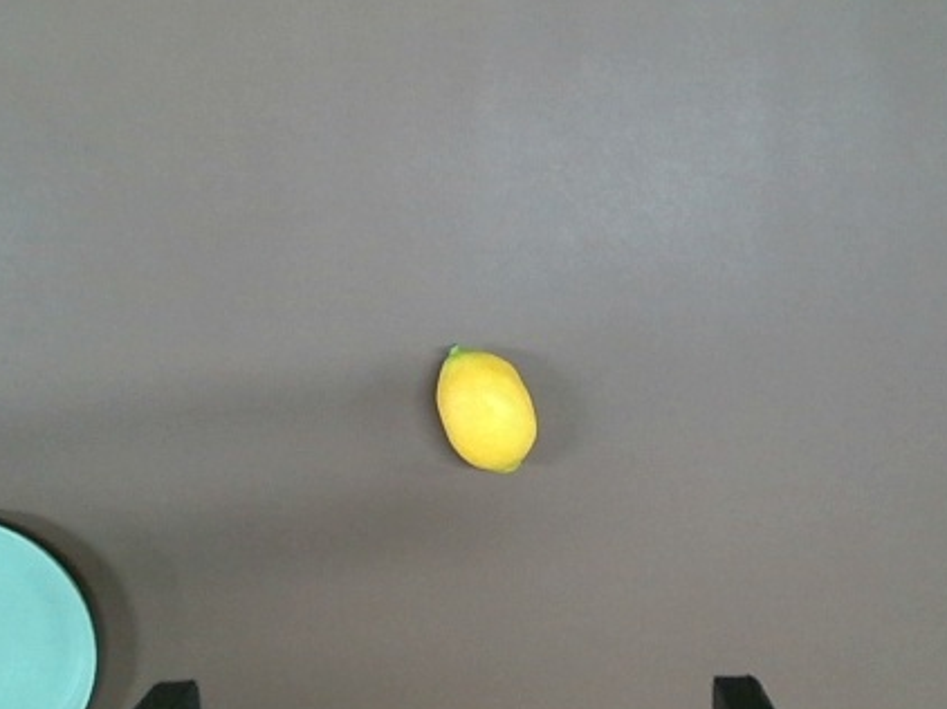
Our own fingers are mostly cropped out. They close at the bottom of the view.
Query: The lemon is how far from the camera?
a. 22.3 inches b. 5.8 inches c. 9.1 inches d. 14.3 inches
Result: a.
